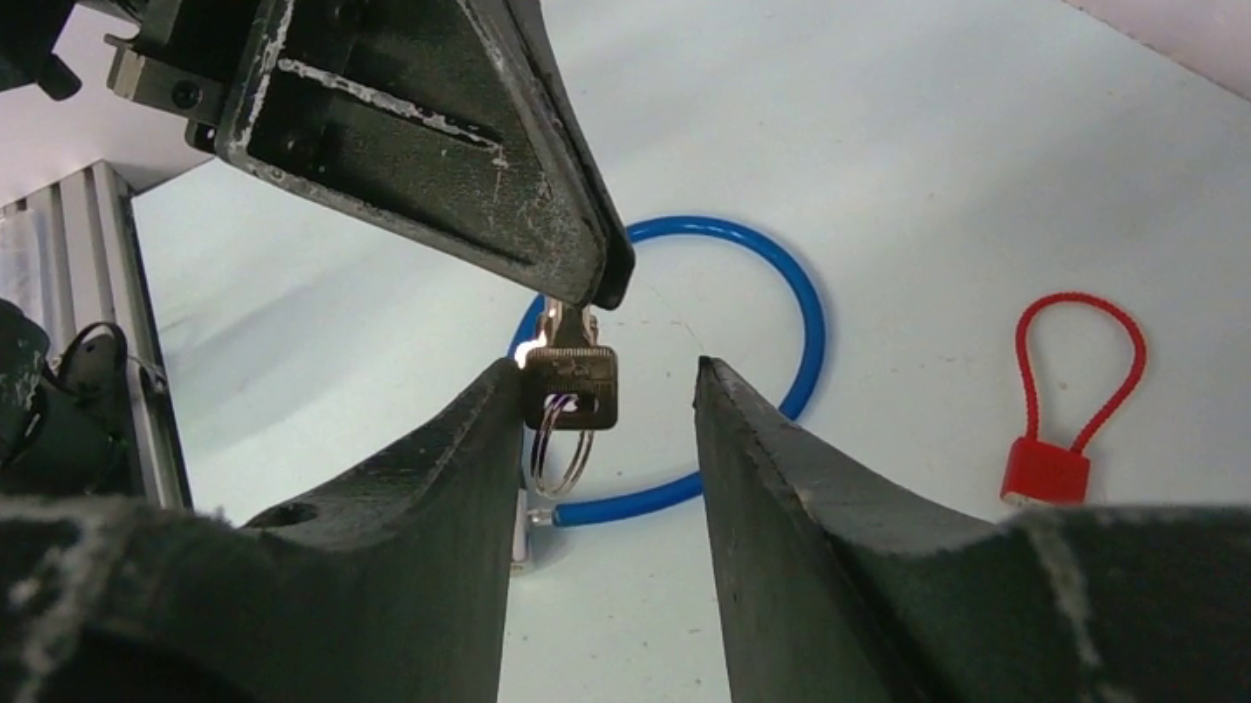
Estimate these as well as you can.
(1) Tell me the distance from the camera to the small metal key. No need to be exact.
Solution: 14 centimeters
